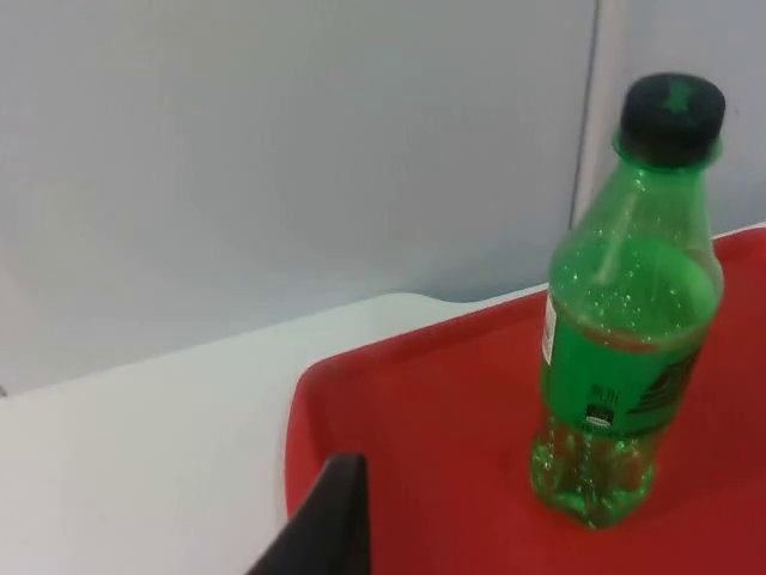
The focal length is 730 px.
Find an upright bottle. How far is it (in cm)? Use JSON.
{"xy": [622, 325], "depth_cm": 25.9}
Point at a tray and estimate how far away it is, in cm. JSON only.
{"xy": [407, 419], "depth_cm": 42.6}
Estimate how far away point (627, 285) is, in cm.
25.3
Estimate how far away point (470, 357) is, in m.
0.454
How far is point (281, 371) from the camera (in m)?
0.464
